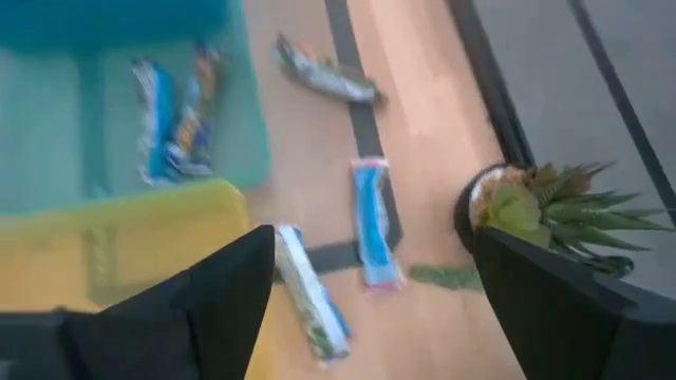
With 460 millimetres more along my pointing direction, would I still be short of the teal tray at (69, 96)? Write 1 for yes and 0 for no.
0
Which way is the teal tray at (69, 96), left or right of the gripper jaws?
Left
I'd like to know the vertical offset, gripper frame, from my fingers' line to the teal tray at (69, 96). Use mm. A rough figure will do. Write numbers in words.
Up by twenty-two millimetres
